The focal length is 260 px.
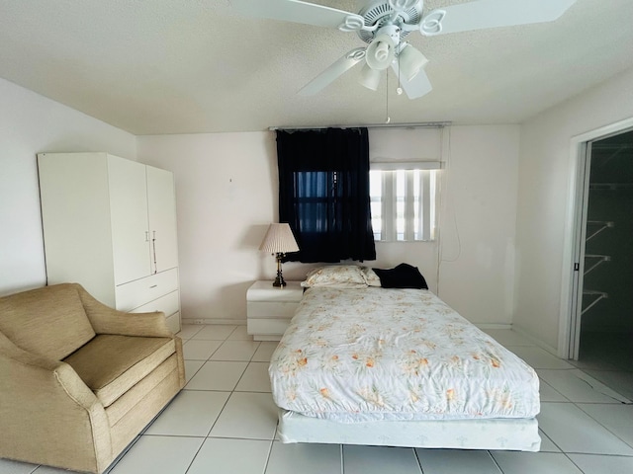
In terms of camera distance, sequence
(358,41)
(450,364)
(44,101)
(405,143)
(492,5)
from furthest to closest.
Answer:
(405,143), (44,101), (358,41), (450,364), (492,5)

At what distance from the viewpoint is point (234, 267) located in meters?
3.36

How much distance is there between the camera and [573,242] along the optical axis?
240 cm

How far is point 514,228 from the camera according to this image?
313 cm

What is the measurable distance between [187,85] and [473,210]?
10.6ft

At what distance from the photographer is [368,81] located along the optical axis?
1.50 m

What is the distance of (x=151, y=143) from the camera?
333cm

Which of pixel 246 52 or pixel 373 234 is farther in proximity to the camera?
pixel 373 234

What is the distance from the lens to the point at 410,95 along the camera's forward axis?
1699mm

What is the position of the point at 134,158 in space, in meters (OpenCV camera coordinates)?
(-2.30, -0.99, 3.31)

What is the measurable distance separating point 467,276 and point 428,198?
106 centimetres

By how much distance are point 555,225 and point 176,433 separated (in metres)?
3.62

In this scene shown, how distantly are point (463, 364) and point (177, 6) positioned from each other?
2.35 meters

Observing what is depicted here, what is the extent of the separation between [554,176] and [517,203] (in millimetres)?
551

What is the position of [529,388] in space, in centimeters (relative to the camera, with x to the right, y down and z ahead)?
(106, 76, 131)

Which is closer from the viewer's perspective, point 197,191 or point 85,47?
point 85,47

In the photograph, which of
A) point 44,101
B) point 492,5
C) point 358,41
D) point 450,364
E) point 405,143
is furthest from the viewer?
point 405,143

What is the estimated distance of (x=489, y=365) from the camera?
1348mm

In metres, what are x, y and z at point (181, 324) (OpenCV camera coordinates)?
(-1.70, 1.10, 3.31)

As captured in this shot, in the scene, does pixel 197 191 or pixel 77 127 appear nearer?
pixel 77 127

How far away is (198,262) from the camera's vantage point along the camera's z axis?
3387mm

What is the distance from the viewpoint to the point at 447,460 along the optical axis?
1489mm

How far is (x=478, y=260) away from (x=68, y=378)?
3.73 meters
